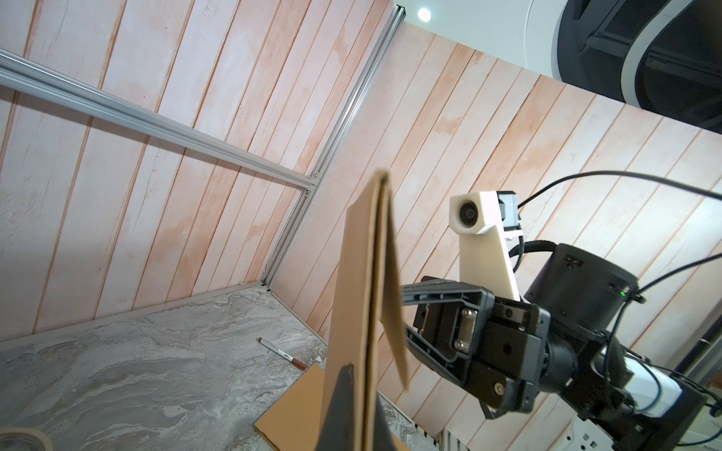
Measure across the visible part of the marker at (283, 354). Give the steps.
True span ~ 14.1 cm
Endpoints: (258, 338), (306, 368)
Span in pixels = sqrt((306 - 258)**2 + (368 - 338)**2) = 57 px
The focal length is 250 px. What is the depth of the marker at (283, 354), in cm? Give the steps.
Distance = focal length * true span / span in pixels = 250 * 14.1 / 57 = 61.8 cm
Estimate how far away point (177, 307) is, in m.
0.594
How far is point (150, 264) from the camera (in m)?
0.540
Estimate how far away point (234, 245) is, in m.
0.725
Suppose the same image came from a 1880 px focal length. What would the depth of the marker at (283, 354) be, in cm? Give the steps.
Distance = focal length * true span / span in pixels = 1880 * 14.1 / 57 = 465.1 cm
